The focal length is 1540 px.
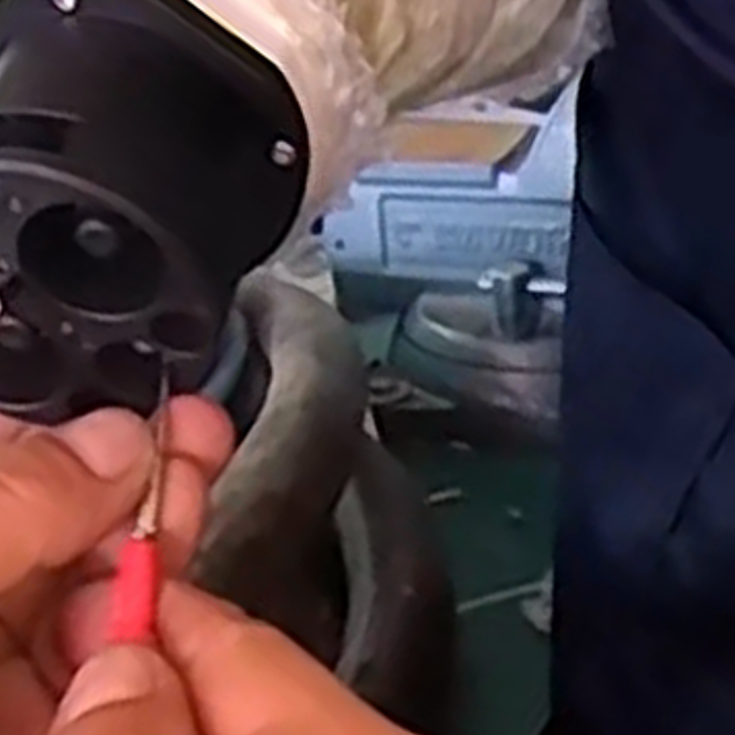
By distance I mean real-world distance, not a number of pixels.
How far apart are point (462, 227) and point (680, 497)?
0.356 m

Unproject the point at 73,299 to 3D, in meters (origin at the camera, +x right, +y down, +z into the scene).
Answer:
(-0.052, -0.012, 0.270)

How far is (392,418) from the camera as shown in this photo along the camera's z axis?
77.7 centimetres

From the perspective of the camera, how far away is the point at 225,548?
0.484 m

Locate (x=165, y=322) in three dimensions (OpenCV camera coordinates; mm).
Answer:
(-35, -8, 265)

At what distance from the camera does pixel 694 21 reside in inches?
13.87

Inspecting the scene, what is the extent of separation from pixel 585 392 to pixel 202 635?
288 mm

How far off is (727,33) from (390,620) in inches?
10.81

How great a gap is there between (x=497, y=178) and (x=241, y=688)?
1.818 ft

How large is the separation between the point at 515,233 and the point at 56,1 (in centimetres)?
51.9

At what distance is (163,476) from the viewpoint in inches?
10.42

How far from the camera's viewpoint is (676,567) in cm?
43.6

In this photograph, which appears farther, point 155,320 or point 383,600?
point 383,600

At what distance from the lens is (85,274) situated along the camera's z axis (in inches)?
10.50

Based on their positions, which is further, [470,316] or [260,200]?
[470,316]

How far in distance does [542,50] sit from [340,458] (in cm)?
20.0

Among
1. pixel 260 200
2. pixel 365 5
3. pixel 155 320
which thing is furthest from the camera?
pixel 365 5

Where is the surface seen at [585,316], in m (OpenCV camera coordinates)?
(0.073, -0.017, 0.518)

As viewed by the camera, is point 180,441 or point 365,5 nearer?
point 180,441

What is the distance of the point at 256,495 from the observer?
1.689 feet

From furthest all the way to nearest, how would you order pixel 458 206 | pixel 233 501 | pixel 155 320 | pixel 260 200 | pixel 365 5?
pixel 458 206 > pixel 233 501 > pixel 365 5 > pixel 260 200 > pixel 155 320

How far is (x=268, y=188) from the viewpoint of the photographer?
29.4 cm

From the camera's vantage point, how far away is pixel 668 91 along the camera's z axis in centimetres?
40.3
